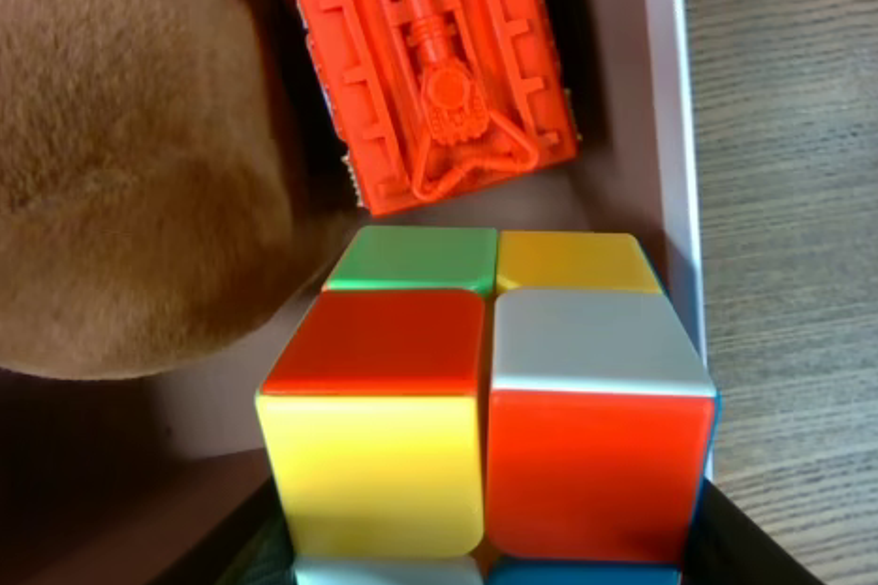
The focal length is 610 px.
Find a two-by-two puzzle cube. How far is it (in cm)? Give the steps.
Pixel: (489, 395)
Edge pixels: (260, 415), (715, 415)
Span in pixels = 715 - 260 = 455 px
Actual span ≈ 4.9 cm
Depth = focal length · actual span / span in pixels = 610 · 4.9 / 455 = 6.6 cm
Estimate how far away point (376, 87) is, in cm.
11.5
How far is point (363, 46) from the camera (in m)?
0.11
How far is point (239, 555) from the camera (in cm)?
6.4
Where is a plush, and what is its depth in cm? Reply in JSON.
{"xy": [113, 230], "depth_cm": 10.3}
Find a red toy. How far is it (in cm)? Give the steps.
Pixel: (431, 44)
Edge pixels: (317, 75), (542, 5)
Span in pixels = √((542 - 317)² + (75 - 5)²) = 236 px
Actual span ≈ 4.4 cm
Depth = focal length · actual span / span in pixels = 610 · 4.4 / 236 = 11.4 cm
